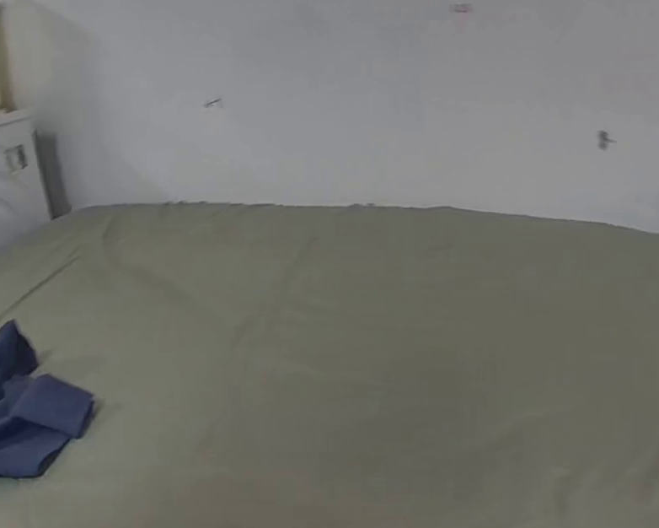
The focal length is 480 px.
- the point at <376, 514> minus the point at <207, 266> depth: -464 mm
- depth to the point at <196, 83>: 1244 mm
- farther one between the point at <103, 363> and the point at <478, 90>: the point at <478, 90>
